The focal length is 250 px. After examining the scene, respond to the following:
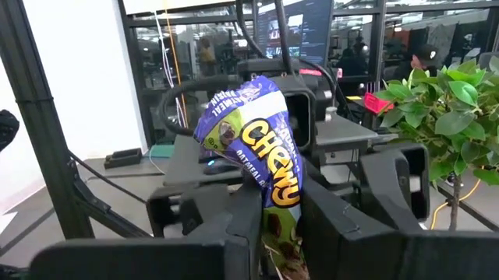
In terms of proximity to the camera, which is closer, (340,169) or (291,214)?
(291,214)

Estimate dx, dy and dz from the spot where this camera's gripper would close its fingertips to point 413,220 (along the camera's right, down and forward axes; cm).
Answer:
(6.9, 2.2, 1.6)

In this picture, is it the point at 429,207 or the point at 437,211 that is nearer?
the point at 429,207

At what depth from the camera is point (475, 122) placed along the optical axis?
290mm

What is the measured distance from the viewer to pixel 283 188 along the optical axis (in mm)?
91

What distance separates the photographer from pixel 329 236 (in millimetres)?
65

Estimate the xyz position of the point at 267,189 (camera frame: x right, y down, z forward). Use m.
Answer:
(0.005, 0.018, 0.091)

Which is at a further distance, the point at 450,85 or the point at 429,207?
the point at 450,85

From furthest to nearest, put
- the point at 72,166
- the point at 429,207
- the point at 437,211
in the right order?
the point at 437,211 → the point at 72,166 → the point at 429,207

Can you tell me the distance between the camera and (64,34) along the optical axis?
289.9cm

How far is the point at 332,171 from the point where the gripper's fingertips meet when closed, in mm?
2805

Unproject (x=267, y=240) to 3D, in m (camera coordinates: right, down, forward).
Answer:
(0.005, 0.040, 0.100)

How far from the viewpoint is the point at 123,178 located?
298.9cm

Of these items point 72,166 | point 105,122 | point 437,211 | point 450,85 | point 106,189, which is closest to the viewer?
point 450,85

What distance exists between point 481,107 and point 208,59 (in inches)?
136.22

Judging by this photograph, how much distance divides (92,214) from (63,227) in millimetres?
58

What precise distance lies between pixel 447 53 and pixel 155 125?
4.003m

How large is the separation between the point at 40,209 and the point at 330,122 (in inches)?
115.44

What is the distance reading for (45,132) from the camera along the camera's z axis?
0.394m

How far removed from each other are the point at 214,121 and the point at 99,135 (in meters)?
3.957

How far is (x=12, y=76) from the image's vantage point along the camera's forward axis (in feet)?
1.192

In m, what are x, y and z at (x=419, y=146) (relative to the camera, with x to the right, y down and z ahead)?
(0.114, 0.005, 0.174)

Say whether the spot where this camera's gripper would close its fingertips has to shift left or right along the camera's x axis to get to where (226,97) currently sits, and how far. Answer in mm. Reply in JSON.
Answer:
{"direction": "left", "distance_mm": 21}

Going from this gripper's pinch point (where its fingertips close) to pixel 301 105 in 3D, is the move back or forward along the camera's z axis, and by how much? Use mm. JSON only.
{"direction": "forward", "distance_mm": 67}

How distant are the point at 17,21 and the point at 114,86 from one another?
11.361ft

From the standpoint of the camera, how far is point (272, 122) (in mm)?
93

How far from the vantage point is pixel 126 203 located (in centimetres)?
242.0
